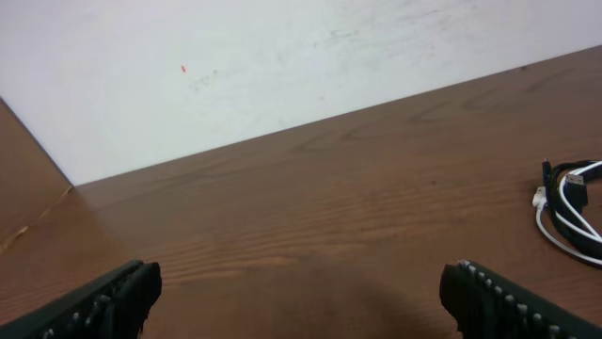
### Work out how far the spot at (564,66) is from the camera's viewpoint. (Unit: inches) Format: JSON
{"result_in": 20.8}

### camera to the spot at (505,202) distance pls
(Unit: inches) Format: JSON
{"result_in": 12.3}

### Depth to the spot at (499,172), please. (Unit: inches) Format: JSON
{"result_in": 13.8}

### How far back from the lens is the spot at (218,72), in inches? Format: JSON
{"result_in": 22.0}

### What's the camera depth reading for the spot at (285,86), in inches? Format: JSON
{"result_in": 22.7}

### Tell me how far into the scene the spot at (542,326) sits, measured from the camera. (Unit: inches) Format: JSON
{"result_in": 2.4}

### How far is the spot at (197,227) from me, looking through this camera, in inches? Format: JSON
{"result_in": 16.5}

